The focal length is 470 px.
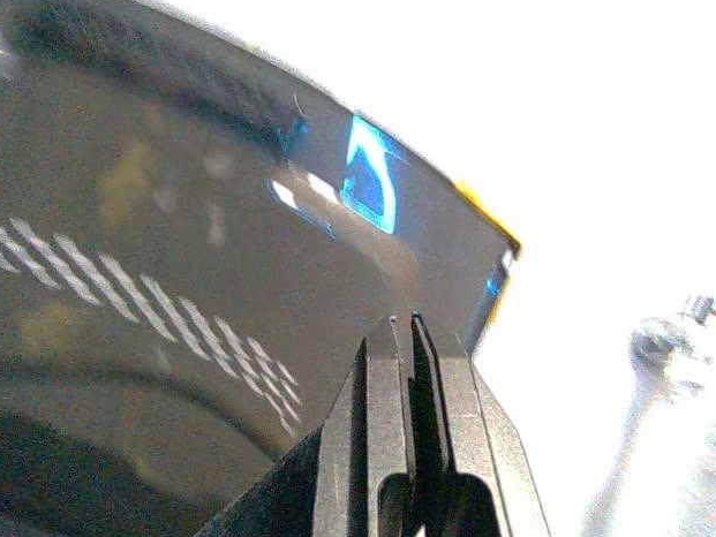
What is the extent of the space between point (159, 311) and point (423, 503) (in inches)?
9.81

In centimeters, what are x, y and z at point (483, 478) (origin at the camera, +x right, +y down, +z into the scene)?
(1.8, 3.0, 6.6)

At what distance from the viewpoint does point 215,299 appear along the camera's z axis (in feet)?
0.953

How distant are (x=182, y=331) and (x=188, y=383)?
0.032 meters

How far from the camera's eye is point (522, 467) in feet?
0.225

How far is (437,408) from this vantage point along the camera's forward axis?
2.98 inches

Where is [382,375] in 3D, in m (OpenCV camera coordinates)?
(0.004, 0.018, 0.080)

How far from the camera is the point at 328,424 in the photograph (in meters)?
0.073

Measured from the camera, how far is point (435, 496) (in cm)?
7.1

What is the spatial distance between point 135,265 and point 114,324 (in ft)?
0.123

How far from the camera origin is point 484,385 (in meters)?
0.081

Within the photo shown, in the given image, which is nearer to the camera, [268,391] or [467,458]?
[467,458]

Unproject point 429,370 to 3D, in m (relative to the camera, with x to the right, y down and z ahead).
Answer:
(0.013, 0.018, 0.083)

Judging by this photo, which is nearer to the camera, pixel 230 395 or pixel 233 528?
pixel 233 528

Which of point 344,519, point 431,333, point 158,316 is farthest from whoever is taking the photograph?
point 158,316

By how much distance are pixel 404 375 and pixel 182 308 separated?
233mm

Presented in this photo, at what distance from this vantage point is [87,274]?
0.279 metres

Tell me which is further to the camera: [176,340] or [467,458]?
[176,340]

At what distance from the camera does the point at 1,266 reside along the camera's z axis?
27.3 cm

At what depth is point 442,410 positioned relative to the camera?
7.5 centimetres

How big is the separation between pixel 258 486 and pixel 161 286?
0.242 metres

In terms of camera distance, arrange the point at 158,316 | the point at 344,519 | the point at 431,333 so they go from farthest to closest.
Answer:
the point at 158,316
the point at 431,333
the point at 344,519
